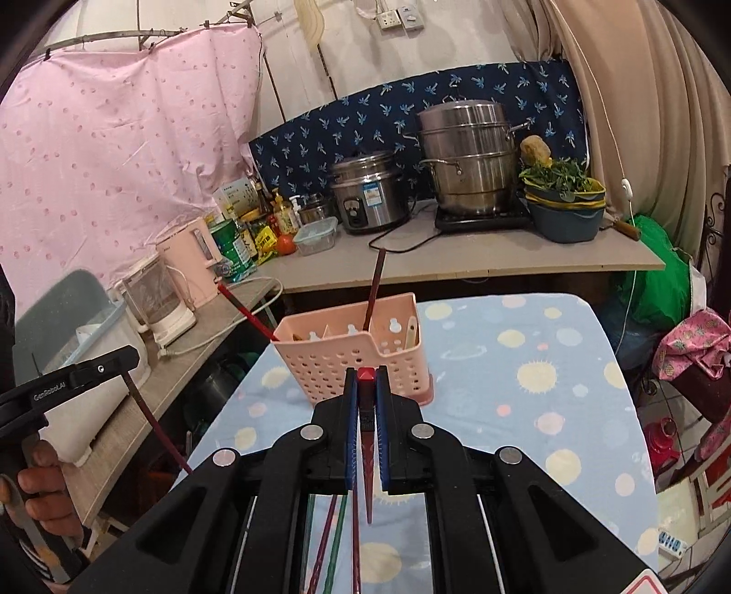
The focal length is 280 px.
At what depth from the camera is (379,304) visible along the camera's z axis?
0.360 m

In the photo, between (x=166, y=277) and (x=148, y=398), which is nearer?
(x=148, y=398)

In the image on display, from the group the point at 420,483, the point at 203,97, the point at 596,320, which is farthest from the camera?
the point at 203,97

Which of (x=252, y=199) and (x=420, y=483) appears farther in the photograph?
(x=252, y=199)

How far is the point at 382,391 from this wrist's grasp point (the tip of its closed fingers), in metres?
0.029

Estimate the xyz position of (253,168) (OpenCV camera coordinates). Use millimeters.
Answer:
(-561, -683, 1195)

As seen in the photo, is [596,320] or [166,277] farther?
[166,277]

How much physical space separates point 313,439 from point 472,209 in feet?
2.519

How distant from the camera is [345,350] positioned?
326mm

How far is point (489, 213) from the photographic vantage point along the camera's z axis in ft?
2.303

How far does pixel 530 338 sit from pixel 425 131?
59.8 cm

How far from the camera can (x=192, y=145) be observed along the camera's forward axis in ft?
2.768

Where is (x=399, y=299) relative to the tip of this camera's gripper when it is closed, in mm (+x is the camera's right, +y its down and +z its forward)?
(38, -45, 224)

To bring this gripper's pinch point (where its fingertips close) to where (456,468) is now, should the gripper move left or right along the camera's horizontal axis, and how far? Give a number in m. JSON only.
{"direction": "right", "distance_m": 0.021}

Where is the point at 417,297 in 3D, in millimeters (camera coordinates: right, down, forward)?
(120, -24, 669)

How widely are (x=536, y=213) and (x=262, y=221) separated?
97.2 centimetres

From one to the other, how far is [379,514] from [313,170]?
126.1 cm

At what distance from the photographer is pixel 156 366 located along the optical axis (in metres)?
0.535

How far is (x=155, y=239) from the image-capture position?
74.4cm

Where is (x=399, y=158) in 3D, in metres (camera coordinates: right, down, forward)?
(0.129, -0.595, 1.023)

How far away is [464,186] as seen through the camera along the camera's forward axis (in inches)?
26.32

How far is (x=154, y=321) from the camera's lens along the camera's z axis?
62.2 cm

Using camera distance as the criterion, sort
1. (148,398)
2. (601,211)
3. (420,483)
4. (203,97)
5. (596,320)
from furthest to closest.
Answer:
(203,97) → (601,211) → (148,398) → (596,320) → (420,483)

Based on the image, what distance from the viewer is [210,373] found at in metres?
0.677

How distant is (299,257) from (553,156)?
0.981m

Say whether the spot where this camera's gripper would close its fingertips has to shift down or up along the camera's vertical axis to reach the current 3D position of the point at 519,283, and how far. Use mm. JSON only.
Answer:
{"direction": "up", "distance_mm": 91}

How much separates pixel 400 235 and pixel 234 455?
851mm
